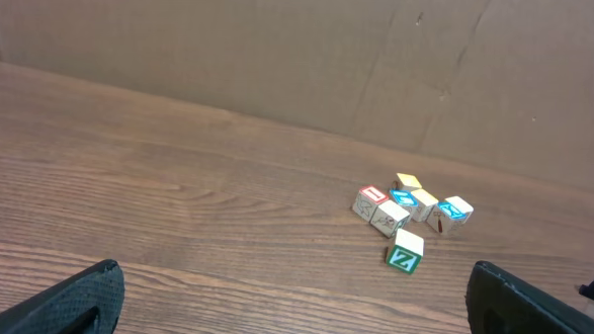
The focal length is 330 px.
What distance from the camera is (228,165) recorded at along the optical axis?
1.470 ft

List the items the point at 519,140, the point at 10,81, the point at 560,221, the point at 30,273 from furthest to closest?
the point at 519,140 > the point at 560,221 > the point at 10,81 > the point at 30,273

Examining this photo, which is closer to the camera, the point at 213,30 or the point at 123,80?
the point at 213,30

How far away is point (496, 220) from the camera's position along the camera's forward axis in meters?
0.509

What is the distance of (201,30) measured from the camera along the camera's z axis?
54.5 cm

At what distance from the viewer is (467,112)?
629 millimetres

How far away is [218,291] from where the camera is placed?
28.0 centimetres

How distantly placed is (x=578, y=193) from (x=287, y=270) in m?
0.709

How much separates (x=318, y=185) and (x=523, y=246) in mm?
302

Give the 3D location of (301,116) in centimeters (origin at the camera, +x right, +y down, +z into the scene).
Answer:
(0.7, -9.5, 62.3)

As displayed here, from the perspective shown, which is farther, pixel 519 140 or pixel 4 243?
pixel 519 140

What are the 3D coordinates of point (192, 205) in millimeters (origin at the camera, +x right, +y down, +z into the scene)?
(-115, 43, 362)

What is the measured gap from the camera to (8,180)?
1.056 ft

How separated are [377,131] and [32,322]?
0.622 metres

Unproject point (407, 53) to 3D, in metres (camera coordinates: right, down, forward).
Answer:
(0.191, -0.198, 0.570)

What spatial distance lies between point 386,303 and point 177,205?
0.774 ft

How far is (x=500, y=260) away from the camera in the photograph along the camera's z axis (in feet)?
1.385

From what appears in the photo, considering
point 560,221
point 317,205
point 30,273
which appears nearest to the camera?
point 30,273

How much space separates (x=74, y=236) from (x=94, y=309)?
0.253 meters

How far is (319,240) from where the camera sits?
0.369 m

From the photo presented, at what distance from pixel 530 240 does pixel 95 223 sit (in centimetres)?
56.6

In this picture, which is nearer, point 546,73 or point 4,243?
point 4,243

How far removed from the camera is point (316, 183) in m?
0.467
